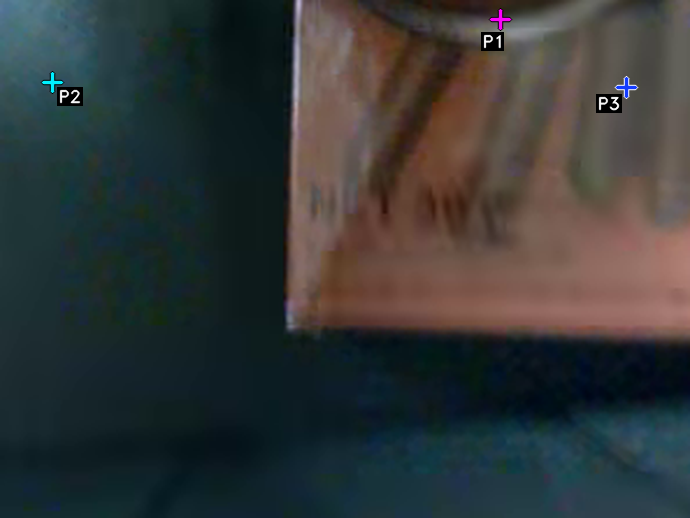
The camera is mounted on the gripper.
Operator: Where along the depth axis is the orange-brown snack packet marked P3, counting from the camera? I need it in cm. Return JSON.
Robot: {"value_cm": 8.4}
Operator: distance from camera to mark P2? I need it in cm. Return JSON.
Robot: {"value_cm": 10.1}
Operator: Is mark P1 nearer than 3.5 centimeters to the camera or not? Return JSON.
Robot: {"value": false}
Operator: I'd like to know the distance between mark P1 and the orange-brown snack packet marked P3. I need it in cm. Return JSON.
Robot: {"value_cm": 1.5}
